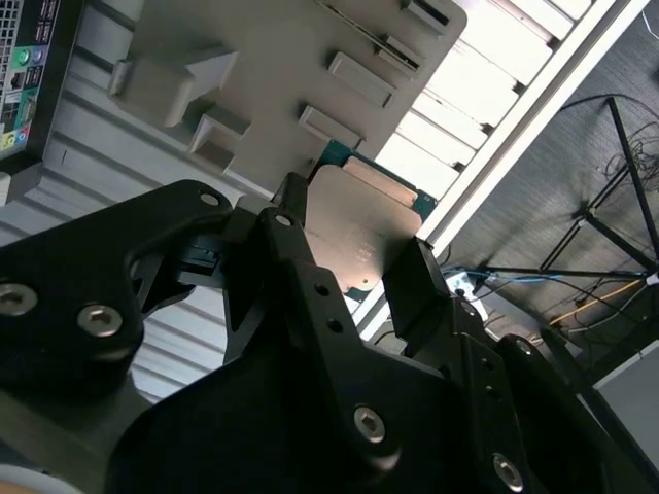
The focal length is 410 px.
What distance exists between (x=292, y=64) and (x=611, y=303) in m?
1.540

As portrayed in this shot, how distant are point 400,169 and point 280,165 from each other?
0.108m

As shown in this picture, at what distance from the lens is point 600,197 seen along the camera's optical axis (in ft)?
3.982

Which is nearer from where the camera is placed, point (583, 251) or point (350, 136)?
point (350, 136)

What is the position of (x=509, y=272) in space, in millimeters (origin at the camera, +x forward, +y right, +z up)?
(1280, 571, -86)

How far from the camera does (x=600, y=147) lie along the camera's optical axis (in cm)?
115.7

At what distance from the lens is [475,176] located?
37.1cm

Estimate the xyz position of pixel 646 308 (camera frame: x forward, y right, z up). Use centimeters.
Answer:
(143.0, 113.0, -22.5)

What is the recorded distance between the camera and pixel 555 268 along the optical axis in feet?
4.422

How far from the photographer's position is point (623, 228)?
4.220 ft

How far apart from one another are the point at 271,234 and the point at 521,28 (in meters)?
0.318

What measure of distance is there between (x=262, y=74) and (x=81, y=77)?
0.498 ft

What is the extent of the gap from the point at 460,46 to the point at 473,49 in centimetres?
1.1

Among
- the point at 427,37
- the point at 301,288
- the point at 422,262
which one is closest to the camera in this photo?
the point at 301,288

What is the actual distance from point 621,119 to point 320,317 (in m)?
1.372

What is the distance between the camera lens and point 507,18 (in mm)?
311

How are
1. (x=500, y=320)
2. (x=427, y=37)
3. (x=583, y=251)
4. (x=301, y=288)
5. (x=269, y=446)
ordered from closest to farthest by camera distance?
1. (x=269, y=446)
2. (x=301, y=288)
3. (x=427, y=37)
4. (x=583, y=251)
5. (x=500, y=320)

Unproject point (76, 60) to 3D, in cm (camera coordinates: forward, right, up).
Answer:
(32.8, -20.5, 15.1)

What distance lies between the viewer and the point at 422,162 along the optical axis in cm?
36.6

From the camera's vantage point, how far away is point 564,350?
1358 mm

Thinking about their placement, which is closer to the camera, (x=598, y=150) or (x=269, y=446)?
(x=269, y=446)

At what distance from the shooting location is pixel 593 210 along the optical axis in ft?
4.065

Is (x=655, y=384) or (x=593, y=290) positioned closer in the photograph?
(x=655, y=384)
